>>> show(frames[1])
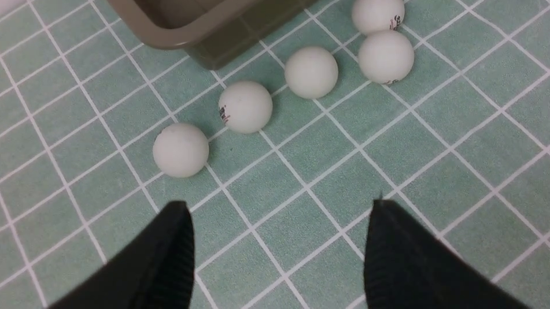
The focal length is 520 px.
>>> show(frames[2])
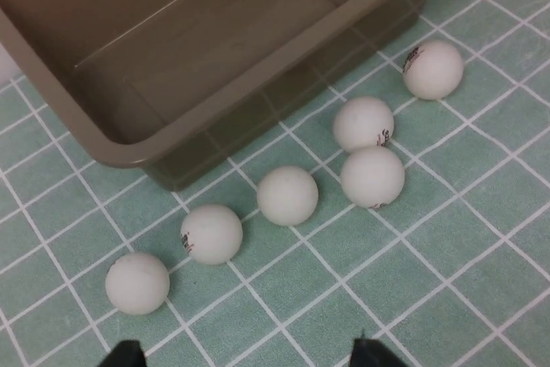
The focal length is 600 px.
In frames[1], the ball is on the right.
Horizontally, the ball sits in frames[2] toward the right.
